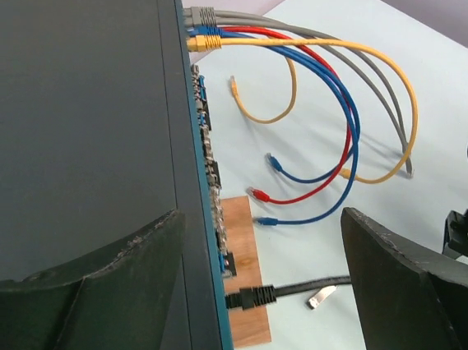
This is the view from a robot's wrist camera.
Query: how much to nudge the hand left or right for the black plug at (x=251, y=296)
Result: 7 millimetres to the left
